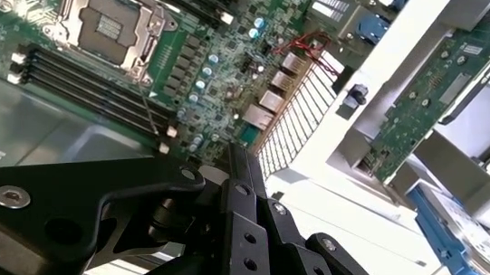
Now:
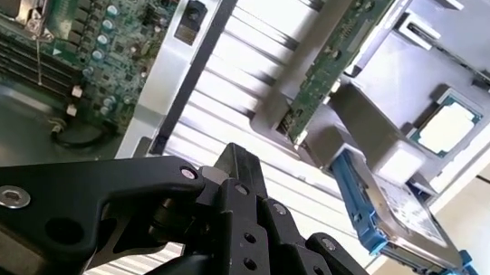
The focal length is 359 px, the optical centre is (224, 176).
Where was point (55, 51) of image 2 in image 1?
[152, 93]
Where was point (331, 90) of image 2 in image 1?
[425, 137]
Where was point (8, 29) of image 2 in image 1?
[111, 74]
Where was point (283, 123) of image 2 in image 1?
[364, 161]
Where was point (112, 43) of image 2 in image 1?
[207, 87]
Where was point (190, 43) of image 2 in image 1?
[348, 119]
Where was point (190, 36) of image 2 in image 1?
[349, 113]
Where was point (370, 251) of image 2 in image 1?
out of view
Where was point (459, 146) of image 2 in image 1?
out of view
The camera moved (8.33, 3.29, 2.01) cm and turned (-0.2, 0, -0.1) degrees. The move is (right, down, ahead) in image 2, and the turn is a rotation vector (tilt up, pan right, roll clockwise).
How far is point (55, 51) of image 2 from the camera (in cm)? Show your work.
Match in image 1: (152, 93)
Lens distortion: small
Without the rotation = (152, 93) rotated by (0.2, 0, 0.1) degrees = (152, 92)
Disparity in x = 152 - 55 = 97 px
Pixels from centre = 152 - 224 = -72 px
Depth = (focal length * move right - pixels from centre * move ahead) / disparity = (359 * 8.33 - (-72) * 2.01) / 97 = (2990.47 - (-144.72)) / 97 = 3135.19 / 97 = 32.3 cm
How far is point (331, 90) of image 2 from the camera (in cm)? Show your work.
Match in image 1: (425, 137)
Lens distortion: small
Without the rotation = (425, 137) rotated by (0.2, 0, 0.1) degrees = (425, 136)
Disparity in x = 425 - 331 = 94 px
Pixels from centre = 425 - 224 = 201 px
Depth = (focal length * move right - pixels from centre * move ahead) / disparity = (359 * 8.33 - 201 * 2.01) / 94 = (2990.47 - 404.01) / 94 = 2586.46 / 94 = 27.5 cm
